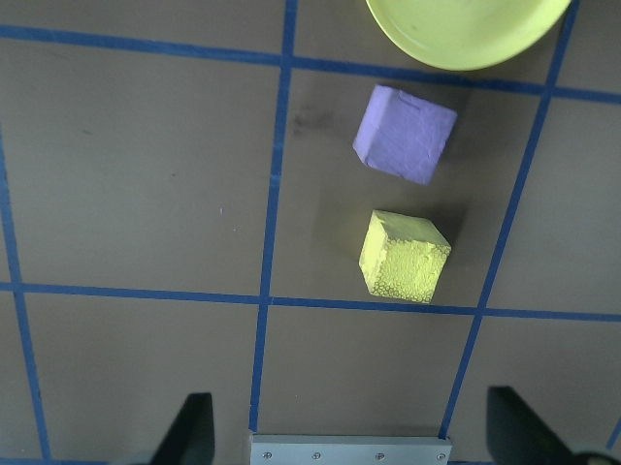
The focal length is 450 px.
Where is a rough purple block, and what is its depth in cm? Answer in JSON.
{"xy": [404, 131], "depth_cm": 35.4}
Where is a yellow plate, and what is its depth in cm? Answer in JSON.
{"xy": [449, 34], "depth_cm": 37.6}
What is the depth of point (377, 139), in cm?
35.5
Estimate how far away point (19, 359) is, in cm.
48.4
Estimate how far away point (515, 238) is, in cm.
46.9
